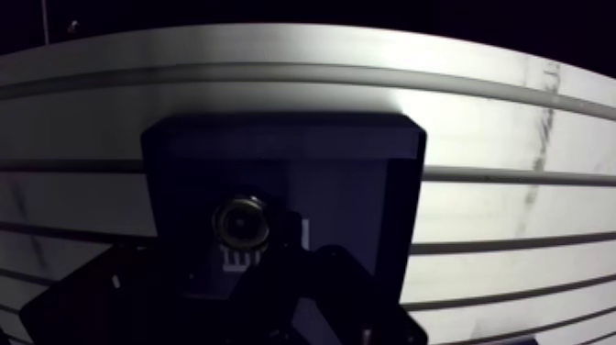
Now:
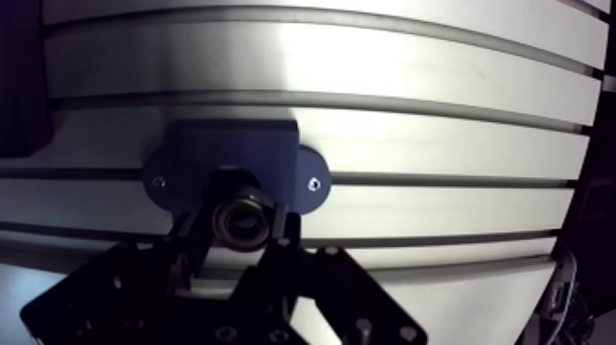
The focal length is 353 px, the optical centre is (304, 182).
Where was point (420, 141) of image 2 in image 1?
[583, 331]
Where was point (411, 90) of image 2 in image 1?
[591, 310]
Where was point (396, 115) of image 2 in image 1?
[579, 323]
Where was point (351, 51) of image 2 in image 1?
[574, 301]
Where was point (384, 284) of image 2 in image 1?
out of view
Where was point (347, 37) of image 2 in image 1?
[576, 294]
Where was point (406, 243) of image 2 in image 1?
out of view
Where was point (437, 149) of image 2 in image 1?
[589, 331]
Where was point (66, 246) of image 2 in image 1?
out of view
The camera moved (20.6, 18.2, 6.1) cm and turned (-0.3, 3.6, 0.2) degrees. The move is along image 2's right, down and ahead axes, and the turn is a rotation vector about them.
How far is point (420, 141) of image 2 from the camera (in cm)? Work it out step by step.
Same point in image 1: (583, 331)
Lens distortion: too large to triangulate
Depth: about 21.9 cm
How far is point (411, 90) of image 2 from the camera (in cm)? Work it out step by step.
Same point in image 1: (591, 310)
Lens distortion: too large to triangulate
Depth: about 20.4 cm
